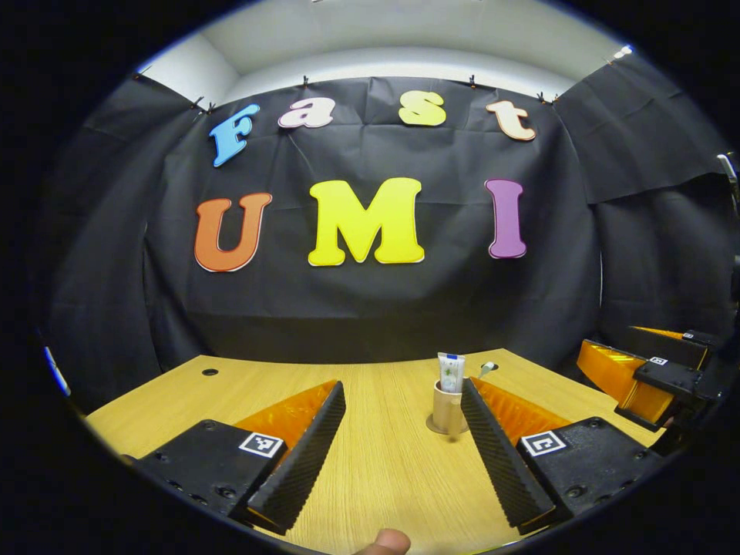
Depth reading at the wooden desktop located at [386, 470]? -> 9.7 in
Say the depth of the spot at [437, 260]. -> 20.8 in
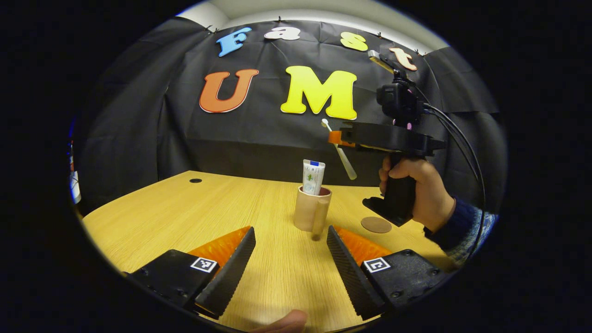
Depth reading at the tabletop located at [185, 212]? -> 10.4 in
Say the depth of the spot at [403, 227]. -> 11.6 in
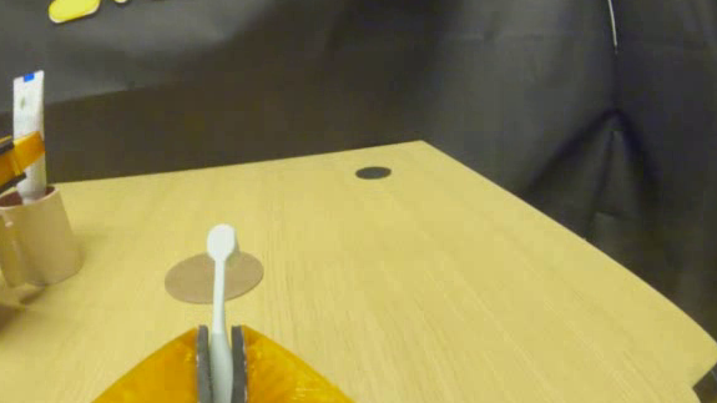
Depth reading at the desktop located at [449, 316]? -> 11.7 in
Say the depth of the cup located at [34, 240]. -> 11.4 in
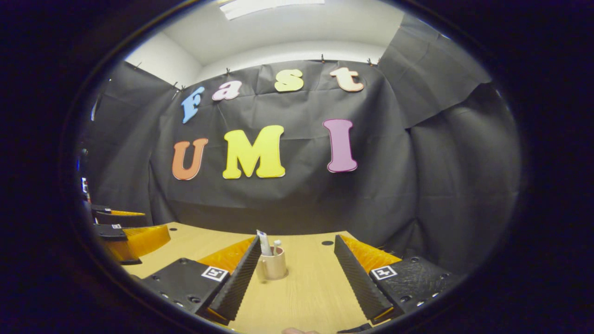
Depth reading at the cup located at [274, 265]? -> 13.2 in
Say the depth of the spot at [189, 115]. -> 33.7 in
